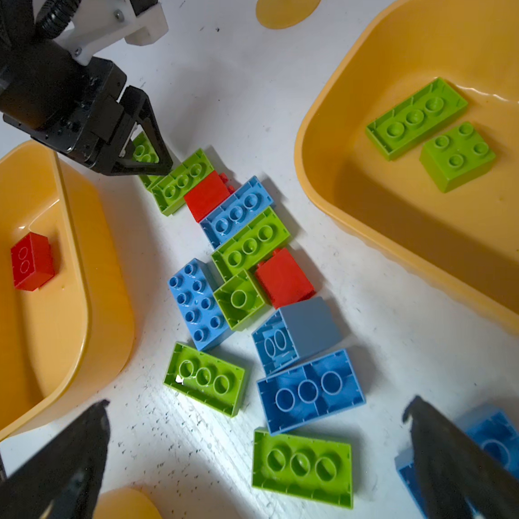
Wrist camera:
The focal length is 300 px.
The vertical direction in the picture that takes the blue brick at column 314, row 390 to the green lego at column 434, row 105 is up.
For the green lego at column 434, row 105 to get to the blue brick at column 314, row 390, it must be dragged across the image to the left.
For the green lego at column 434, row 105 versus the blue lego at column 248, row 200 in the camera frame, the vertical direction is up.
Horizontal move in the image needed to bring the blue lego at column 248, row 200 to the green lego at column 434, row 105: right.
